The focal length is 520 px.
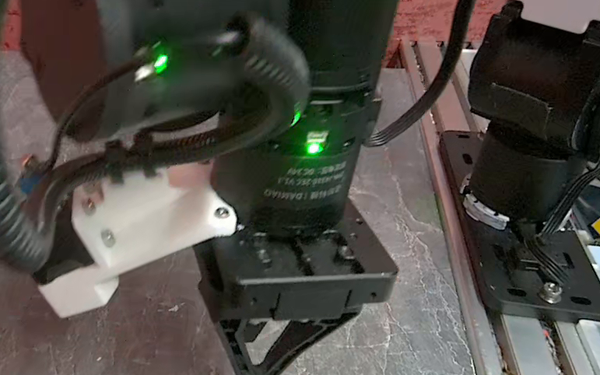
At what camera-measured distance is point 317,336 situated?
25.6cm

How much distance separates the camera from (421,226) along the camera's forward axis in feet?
1.495

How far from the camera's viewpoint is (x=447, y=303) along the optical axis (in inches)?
15.55

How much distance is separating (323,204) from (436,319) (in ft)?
0.659

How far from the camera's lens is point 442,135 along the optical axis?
54.2 cm

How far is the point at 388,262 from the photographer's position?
8.72 inches

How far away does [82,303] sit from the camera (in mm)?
210

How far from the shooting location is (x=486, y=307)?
15.70 inches

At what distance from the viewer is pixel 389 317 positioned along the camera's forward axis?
379 millimetres

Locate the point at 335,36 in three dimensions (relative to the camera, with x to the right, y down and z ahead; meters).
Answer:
(0.009, -0.044, 0.176)

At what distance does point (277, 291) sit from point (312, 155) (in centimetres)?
4.8

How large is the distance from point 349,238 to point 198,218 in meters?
0.060

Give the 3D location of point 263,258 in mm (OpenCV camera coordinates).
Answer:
(-15, 25, 203)

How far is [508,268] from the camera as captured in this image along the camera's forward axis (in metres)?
0.411

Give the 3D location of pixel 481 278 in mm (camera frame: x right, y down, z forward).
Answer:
(113, 58, 405)
